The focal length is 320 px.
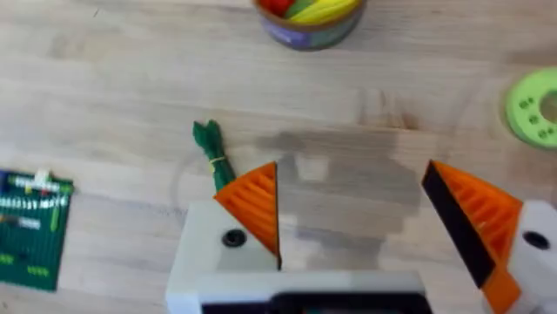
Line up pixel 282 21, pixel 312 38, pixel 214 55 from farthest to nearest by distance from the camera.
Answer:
pixel 214 55 > pixel 312 38 > pixel 282 21

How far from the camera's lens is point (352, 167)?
0.399 metres

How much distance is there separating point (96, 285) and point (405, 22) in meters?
0.533

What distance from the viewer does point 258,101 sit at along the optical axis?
16.28 inches

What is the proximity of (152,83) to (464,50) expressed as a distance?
400mm

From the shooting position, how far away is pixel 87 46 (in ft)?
1.454

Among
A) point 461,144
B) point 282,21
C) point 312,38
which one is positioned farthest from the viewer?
point 461,144

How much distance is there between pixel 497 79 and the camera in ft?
1.250

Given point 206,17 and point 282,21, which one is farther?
point 206,17

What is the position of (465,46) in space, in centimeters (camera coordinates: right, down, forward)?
(23.0, -13.8, 38.6)

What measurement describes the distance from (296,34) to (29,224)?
17.23 inches

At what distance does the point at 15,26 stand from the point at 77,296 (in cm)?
39.4

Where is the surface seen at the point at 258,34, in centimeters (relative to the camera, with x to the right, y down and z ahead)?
(-2.4, -16.4, 41.6)

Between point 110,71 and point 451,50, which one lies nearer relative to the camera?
point 451,50

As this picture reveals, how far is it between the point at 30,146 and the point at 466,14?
0.606 meters

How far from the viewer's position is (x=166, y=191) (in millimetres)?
425

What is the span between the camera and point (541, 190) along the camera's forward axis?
374 mm

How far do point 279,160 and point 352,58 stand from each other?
0.159 meters

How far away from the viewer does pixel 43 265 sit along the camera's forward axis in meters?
0.437

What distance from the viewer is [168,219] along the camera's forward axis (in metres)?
0.424

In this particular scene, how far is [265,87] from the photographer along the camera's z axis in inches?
16.26

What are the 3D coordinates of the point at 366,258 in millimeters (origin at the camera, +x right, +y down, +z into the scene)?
(113, 122, 395)

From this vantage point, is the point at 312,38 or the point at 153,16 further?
the point at 153,16
